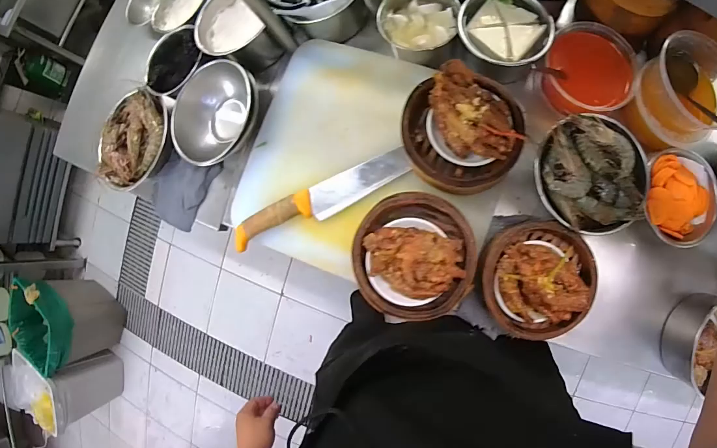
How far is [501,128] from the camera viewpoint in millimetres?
477

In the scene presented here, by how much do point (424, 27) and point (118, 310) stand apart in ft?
6.25

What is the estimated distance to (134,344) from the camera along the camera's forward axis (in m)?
1.72

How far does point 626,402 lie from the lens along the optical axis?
1.23 m

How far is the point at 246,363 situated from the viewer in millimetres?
1624

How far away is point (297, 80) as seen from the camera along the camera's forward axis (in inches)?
24.66

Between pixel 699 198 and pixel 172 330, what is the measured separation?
2005 mm

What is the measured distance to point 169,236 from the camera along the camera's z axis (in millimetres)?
1686

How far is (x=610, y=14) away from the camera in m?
0.44

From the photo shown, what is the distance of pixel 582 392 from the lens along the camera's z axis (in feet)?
4.16

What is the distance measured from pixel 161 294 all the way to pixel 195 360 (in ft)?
1.11

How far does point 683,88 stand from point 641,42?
0.544ft

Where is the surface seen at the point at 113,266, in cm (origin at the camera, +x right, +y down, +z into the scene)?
(-126.5, 19.0, 176.0)

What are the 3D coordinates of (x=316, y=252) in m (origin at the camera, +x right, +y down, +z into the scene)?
(-0.066, 0.043, 0.619)

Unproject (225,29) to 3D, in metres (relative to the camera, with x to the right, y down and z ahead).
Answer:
(-0.267, -0.365, 0.671)

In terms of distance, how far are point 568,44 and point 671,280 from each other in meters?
0.43

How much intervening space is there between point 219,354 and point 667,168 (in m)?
1.79

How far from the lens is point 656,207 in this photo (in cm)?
46.9
